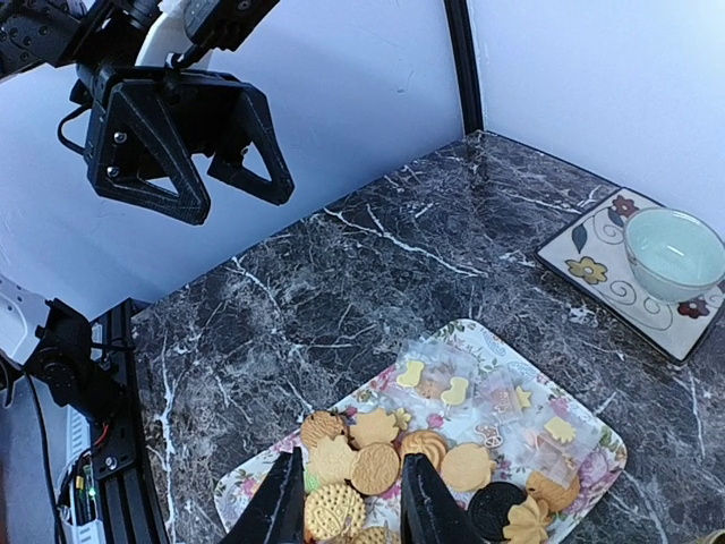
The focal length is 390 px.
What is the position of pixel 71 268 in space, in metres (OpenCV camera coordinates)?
(-0.437, -0.007, 0.497)

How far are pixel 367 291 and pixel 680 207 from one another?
0.467 metres

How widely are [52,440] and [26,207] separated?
0.328 metres

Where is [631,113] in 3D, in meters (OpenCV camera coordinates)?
(0.394, -0.224, 0.418)

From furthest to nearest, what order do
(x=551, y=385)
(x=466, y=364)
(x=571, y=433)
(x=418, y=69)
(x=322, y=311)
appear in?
(x=418, y=69) > (x=322, y=311) > (x=466, y=364) > (x=551, y=385) > (x=571, y=433)

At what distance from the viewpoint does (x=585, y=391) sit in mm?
290

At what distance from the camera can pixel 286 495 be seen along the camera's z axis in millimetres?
75

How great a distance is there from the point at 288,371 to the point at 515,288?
260mm

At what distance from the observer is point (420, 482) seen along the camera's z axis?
0.077 meters

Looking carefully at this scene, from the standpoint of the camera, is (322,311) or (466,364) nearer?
(466,364)

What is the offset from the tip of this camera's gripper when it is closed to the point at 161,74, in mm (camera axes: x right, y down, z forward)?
(-107, -163, 86)

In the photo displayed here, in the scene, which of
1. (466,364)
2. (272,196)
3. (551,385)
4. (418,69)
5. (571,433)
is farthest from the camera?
(418,69)

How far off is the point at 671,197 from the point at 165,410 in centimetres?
72.1

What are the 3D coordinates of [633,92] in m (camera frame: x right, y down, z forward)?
(0.386, -0.247, 0.395)

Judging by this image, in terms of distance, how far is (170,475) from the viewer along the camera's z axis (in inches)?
12.85

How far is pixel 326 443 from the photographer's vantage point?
0.291 meters

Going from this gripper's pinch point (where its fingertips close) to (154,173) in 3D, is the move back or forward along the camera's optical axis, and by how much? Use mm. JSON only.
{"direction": "forward", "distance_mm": 108}

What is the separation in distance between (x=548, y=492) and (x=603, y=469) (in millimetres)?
52

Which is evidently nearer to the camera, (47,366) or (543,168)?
(47,366)

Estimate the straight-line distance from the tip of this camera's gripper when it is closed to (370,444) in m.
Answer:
0.204

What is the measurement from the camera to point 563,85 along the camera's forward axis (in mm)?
499

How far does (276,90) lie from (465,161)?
12.81 inches

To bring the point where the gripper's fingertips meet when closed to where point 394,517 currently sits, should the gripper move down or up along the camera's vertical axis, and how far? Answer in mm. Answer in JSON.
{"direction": "down", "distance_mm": 136}

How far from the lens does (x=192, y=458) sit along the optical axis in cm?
33.9

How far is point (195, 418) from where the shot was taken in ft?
1.225

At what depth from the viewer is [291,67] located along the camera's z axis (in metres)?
0.518

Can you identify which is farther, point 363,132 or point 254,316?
point 363,132
